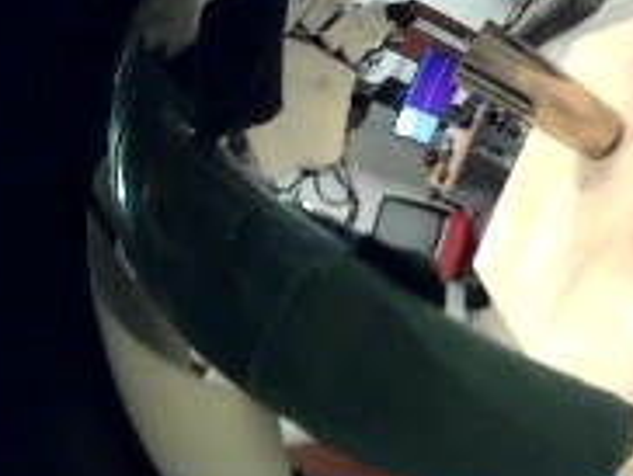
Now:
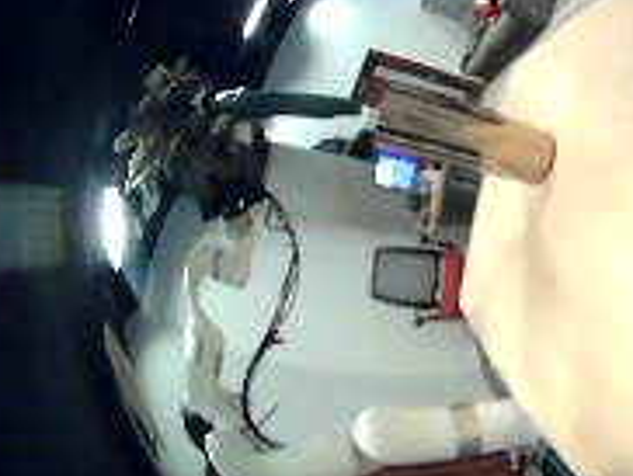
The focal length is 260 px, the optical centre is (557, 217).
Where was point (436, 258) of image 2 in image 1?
[442, 217]
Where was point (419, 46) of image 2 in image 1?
[461, 5]
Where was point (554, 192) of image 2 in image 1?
[613, 172]
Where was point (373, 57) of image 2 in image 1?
[413, 7]
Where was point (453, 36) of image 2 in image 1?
[498, 1]
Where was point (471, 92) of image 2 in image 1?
hidden
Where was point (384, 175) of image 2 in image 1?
[406, 125]
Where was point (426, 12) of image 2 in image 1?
out of view
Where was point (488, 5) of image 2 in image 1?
out of view
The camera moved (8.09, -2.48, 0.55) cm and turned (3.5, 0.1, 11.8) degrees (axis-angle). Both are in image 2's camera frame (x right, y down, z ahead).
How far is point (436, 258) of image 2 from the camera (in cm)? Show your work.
In image 1: (442, 217)
Lens distortion: too large to triangulate
Estimated depth: about 197.1 cm
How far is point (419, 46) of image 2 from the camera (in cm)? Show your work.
In image 1: (461, 5)
Lens distortion: too large to triangulate
Estimated depth: about 320.2 cm
